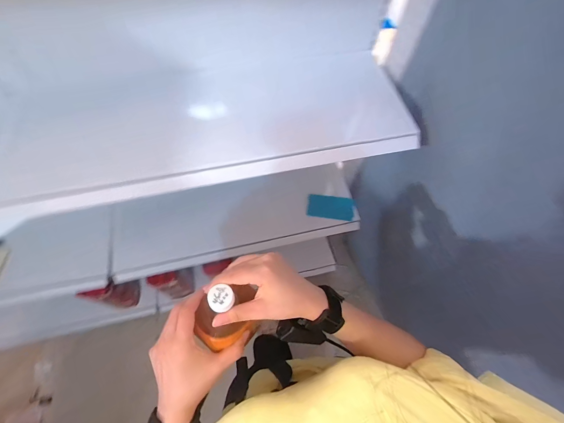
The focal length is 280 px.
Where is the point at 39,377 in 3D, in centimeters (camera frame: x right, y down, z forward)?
(-108.1, 73.9, 123.0)

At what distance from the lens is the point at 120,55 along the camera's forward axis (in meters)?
0.817

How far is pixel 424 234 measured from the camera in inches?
30.49

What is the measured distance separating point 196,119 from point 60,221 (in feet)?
1.876

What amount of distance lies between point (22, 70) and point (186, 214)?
1.891 feet

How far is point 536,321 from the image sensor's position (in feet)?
1.953

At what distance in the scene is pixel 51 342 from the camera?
1266 millimetres

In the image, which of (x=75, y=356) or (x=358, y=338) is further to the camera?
(x=75, y=356)

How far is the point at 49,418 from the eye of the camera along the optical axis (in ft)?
3.873

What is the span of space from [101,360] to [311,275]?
1.102 m

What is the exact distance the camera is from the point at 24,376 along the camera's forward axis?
4.394 ft

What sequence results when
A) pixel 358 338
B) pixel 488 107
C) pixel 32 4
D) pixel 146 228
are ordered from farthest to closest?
pixel 146 228
pixel 32 4
pixel 488 107
pixel 358 338

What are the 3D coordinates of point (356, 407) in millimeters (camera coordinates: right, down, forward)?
(70, 184, 258)

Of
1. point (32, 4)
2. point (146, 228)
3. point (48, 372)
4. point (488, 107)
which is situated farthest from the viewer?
point (48, 372)

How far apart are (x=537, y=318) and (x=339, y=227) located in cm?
58.8

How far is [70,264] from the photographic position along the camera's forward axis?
3.200ft

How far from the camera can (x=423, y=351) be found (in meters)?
0.382

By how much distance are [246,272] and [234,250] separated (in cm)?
68.2

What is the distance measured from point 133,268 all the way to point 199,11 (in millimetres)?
837

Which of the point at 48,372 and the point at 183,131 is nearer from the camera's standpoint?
the point at 183,131

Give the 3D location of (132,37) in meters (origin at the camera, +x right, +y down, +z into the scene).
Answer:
(-0.434, -0.504, 0.803)

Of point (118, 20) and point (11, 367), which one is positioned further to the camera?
point (11, 367)

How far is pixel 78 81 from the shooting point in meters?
0.819
